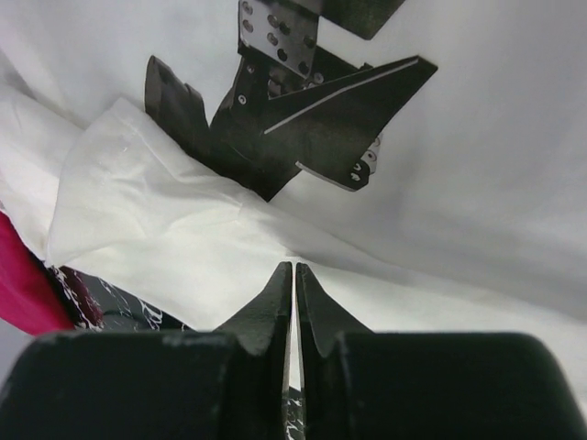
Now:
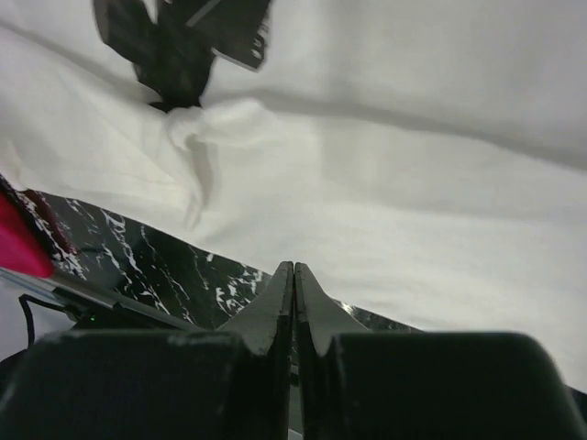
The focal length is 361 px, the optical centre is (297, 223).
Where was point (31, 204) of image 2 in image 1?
[61, 275]
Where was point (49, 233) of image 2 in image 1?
[77, 303]
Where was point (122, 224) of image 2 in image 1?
[159, 315]
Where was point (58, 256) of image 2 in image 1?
[83, 324]
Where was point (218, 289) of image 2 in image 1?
hidden
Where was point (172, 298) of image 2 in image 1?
hidden
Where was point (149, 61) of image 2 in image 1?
[206, 166]
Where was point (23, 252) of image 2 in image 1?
[49, 322]
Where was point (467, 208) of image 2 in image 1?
out of view
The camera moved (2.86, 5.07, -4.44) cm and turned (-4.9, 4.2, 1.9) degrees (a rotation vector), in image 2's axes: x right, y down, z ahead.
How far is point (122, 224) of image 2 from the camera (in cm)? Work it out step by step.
In image 1: (159, 315)
Lens distortion: small
With the camera's turn undone = (159, 315) rotated by (4.9, -4.2, -1.9) degrees = (133, 290)
Parallax in y = 290 - 224 = 66 px
Pixels from centre = 290 - 223 = 67 px
Depth = (focal length * move down - pixels from centre * move ahead) / parallax = (361 * 5.07 - 67 * (-4.44)) / 66 = (1830.27 - (-297.48)) / 66 = 2127.75 / 66 = 32.2 cm
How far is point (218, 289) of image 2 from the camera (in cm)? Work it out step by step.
In image 1: hidden, so can't triangulate
Depth by eye: about 31.8 cm
